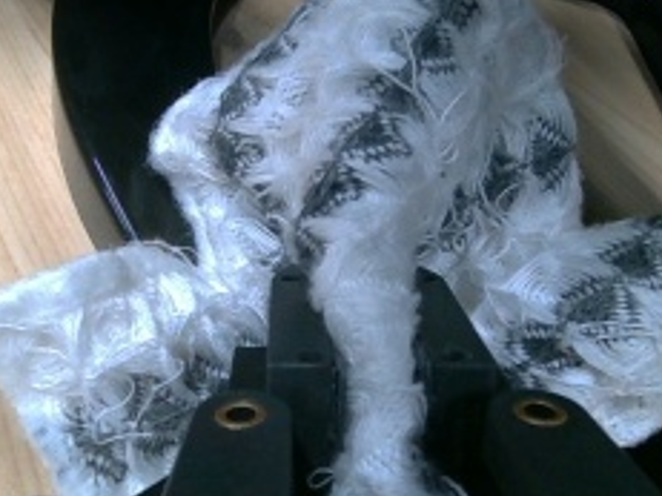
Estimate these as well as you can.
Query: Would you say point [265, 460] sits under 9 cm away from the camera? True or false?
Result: True
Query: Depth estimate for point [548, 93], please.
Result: About 12 cm.
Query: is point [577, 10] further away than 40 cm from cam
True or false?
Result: False
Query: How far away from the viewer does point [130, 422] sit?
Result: 9 cm or so.
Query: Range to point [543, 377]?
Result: It's roughly 10 cm from the lens.
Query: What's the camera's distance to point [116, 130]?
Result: About 12 cm from the camera.
